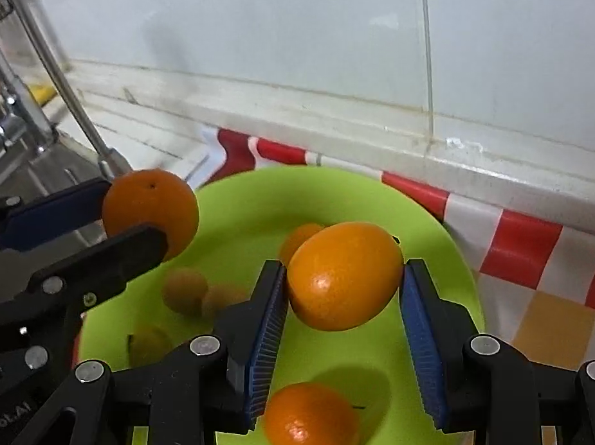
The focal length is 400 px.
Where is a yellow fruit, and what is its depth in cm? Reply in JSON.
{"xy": [343, 277], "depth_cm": 10.7}
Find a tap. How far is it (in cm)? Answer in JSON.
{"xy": [24, 118], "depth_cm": 38.5}
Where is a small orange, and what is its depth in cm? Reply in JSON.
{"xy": [311, 422], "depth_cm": 12.2}
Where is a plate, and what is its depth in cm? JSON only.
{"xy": [393, 440], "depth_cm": 13.4}
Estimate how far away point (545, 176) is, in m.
0.186
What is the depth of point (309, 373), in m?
0.170
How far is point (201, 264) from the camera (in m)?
0.224
